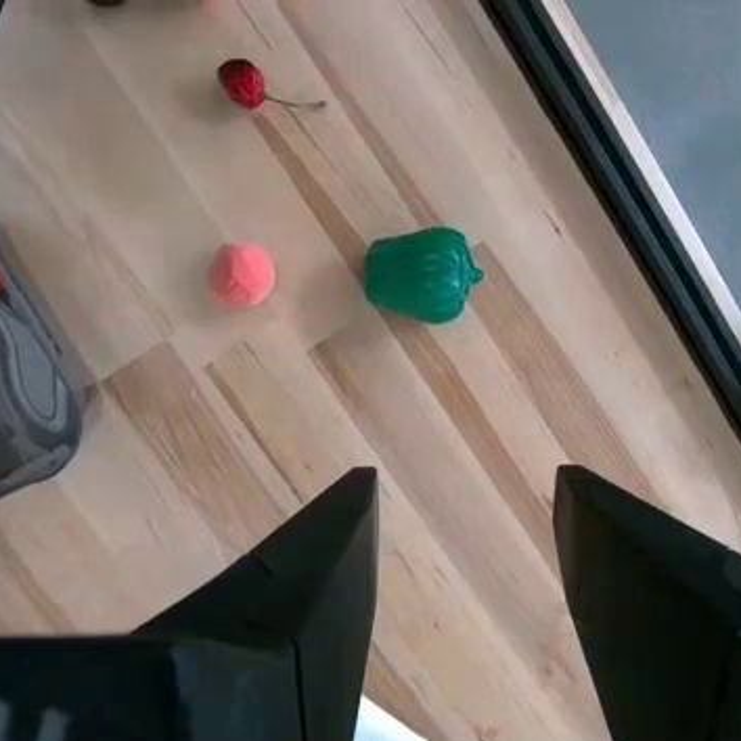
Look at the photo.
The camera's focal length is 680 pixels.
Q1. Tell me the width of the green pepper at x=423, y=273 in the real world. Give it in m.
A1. I'd estimate 0.059 metres.

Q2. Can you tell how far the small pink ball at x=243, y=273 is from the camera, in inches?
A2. About 12.7 inches from the camera.

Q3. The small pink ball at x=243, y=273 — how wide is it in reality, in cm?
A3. The small pink ball at x=243, y=273: about 3.1 centimetres.

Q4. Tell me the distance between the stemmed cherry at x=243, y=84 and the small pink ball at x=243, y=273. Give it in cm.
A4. Roughly 9.2 centimetres.

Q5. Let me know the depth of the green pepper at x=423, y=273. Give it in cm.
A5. It's about 32.6 centimetres away.

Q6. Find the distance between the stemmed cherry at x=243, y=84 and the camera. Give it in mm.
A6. Roughly 326 millimetres.

